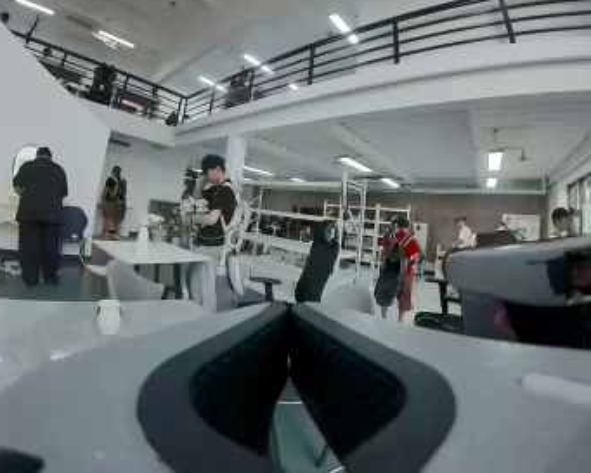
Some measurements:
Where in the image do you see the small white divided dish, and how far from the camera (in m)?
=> The camera can't see the small white divided dish from here.
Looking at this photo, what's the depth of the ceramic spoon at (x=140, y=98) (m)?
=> No ceramic spoon in view, so I can't say.
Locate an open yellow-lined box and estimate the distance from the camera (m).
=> I can't find the open yellow-lined box in this picture.
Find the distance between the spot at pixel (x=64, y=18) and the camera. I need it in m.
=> 3.80 m
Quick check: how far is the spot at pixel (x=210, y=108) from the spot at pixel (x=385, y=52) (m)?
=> 3.76 m
